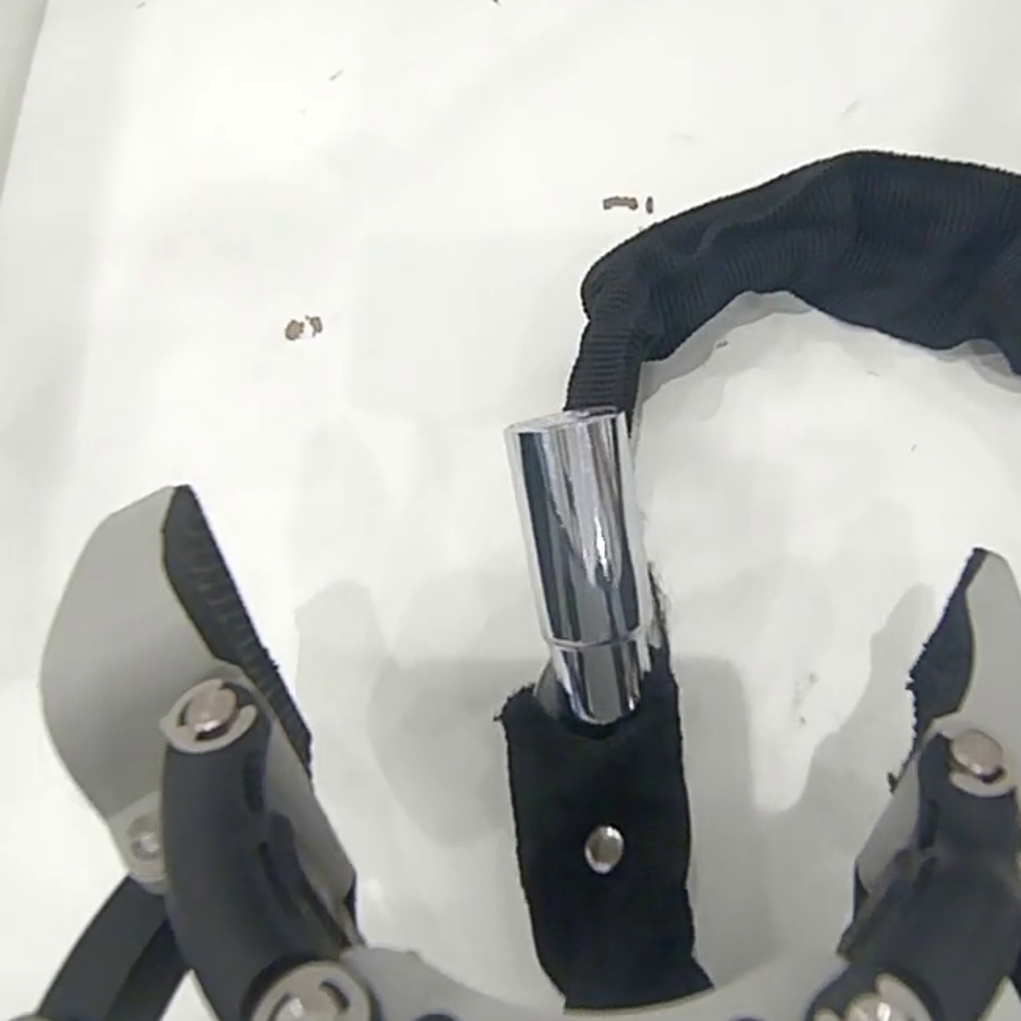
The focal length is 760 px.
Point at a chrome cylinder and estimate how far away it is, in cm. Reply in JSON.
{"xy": [574, 462], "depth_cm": 11.1}
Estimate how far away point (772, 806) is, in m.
0.132
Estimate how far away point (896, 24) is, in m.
0.177
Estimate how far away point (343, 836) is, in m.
0.141
